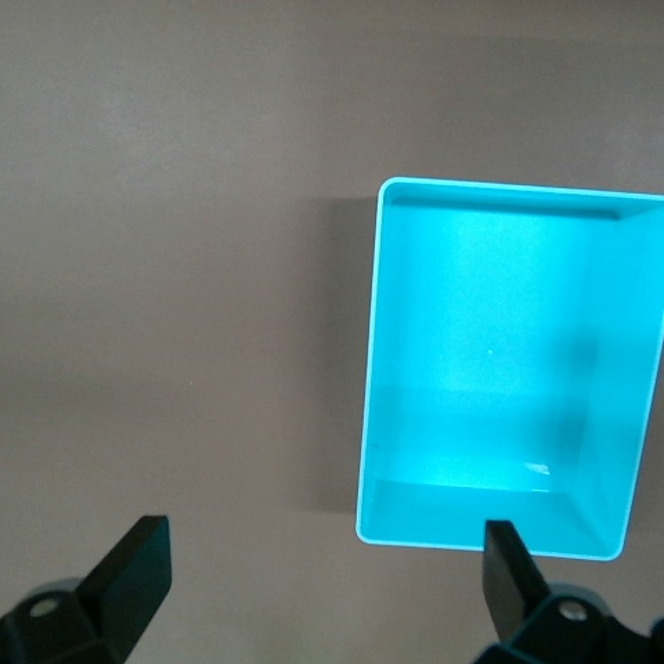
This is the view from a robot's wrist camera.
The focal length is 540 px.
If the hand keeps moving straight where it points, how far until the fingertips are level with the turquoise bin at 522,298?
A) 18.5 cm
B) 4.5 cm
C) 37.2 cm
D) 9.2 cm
C
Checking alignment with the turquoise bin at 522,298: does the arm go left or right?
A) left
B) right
B
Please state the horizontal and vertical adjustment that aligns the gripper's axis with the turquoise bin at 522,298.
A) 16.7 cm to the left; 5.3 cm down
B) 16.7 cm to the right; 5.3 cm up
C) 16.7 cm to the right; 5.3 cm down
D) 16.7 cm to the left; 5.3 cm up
B
